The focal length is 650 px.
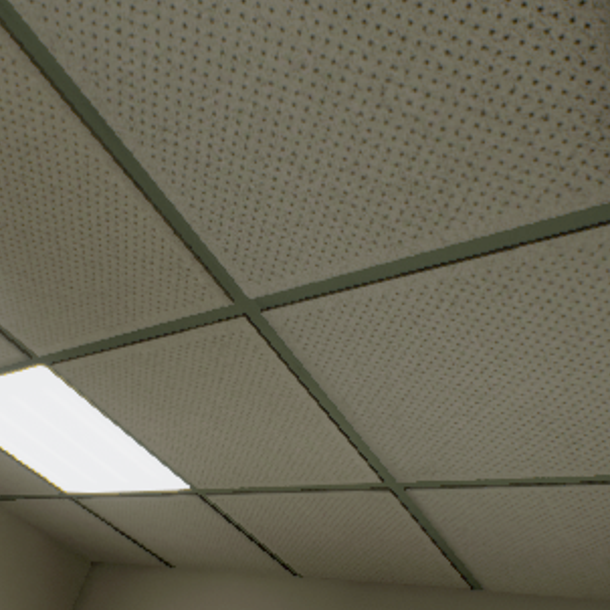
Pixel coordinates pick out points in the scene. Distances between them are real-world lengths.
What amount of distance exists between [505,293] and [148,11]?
957mm

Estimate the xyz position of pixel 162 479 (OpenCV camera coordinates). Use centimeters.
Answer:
(-68, 83, 291)

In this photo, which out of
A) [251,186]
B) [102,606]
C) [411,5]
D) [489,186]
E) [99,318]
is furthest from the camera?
[102,606]

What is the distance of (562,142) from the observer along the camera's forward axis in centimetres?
131

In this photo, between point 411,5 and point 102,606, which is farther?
point 102,606

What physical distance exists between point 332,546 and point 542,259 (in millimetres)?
1971

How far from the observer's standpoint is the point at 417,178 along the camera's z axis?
1.43 metres

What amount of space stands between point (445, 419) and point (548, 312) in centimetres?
53

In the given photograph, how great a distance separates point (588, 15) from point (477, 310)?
666 millimetres

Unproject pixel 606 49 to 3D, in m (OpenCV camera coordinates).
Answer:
(0.46, -0.38, 1.19)

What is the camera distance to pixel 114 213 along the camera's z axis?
1.70m

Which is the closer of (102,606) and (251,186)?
(251,186)

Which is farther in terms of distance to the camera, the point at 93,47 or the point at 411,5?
the point at 93,47

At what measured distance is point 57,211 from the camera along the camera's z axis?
5.70 ft

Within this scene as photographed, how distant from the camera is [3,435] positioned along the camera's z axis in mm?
2994

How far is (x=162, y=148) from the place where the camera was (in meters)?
1.52

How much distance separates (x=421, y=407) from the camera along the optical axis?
1995 mm

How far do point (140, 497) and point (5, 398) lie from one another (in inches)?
35.2

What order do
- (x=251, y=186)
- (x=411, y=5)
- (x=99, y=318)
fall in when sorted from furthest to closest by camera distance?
(x=99, y=318) > (x=251, y=186) > (x=411, y=5)

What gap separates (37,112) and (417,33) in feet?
2.76

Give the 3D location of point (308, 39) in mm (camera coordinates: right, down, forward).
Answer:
(-8, -451, 1277)

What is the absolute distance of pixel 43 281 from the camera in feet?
6.50

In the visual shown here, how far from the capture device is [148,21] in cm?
131
